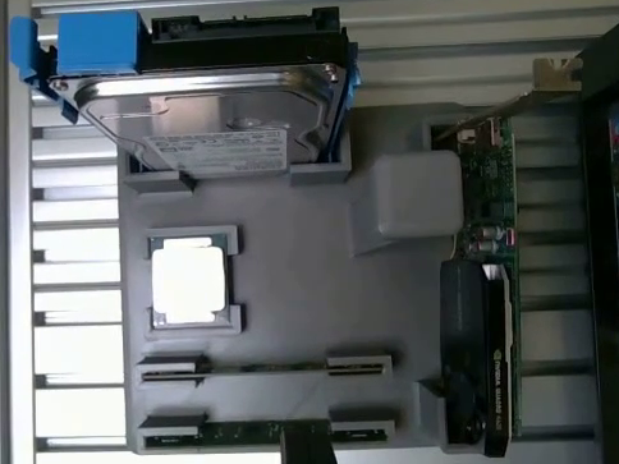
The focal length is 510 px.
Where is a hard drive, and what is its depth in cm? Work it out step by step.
Position in the image: (235, 96)
Edges: (49, 96), (352, 92)
Size in the image = sqrt((352 - 49)**2 + (96 - 92)**2) = 303 px
Physical size ~ 11.0 cm
Depth = focal length * physical size / size in the image = 510 * 11.0 / 303 = 18.5 cm
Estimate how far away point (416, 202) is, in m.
0.168
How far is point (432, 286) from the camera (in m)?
0.302
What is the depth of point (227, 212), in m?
0.310
